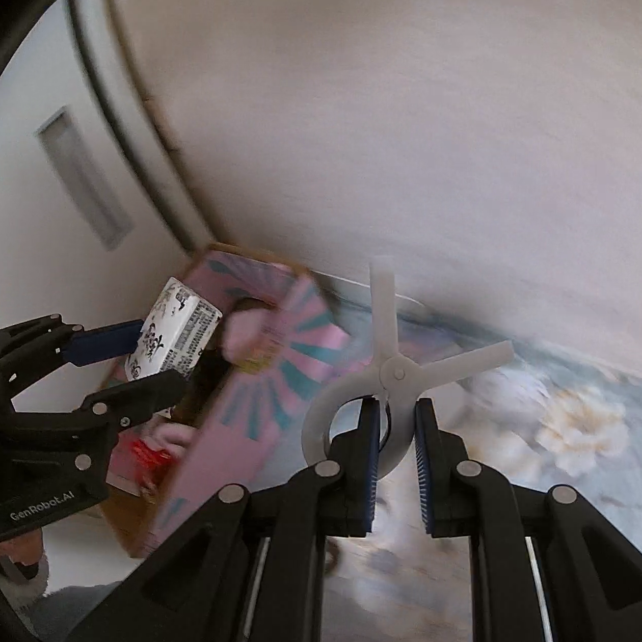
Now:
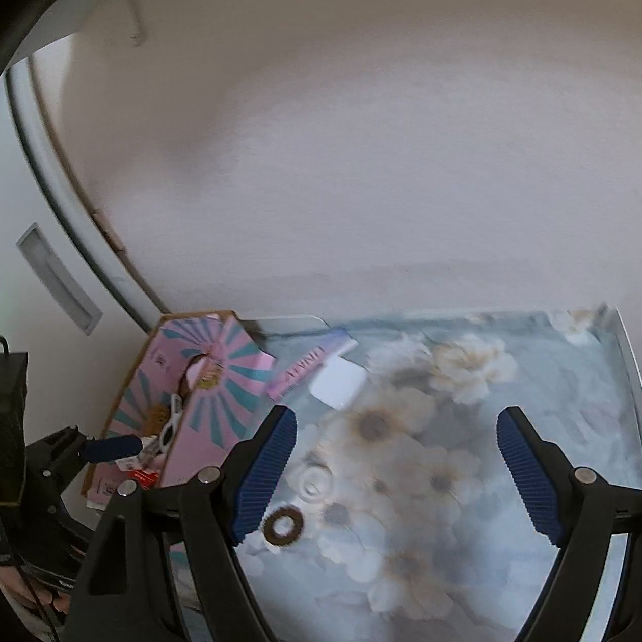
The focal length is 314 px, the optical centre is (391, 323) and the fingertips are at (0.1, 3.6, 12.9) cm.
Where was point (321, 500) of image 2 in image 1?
[371, 543]
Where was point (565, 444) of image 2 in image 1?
[640, 543]
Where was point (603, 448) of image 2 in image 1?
out of view
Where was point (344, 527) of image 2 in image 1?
[389, 577]
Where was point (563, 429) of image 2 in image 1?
out of view
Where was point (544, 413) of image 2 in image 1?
[636, 505]
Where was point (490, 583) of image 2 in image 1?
out of view
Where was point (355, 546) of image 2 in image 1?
[395, 601]
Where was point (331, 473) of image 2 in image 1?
[392, 514]
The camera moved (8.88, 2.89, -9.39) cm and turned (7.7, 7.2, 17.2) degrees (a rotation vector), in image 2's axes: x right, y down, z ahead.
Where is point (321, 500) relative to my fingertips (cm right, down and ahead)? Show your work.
Match in image 1: (371, 543)
Lens distortion: too large to triangulate
Depth by eye ≈ 29.2 cm
Right of the camera ≈ -7.5 cm
Down from the camera ≈ 19.0 cm
Offset = (right, down, depth) − fingertips = (-7.5, 19.0, 29.2) − (0.1, 3.6, 12.9) = (-7.6, 15.4, 16.3) cm
Is that point where the fingertips would close? no
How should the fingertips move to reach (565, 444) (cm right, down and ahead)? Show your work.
Match in image 1: (640, 543)
Lens distortion: too large to triangulate
Depth by eye ≈ 27.0 cm
Right of the camera ≈ 17.9 cm
Down from the camera ≈ 12.4 cm
Offset = (right, down, depth) − fingertips = (17.9, 12.4, 27.0) − (0.1, 3.6, 12.9) = (17.8, 8.8, 14.1) cm
Is that point where the fingertips would close? no
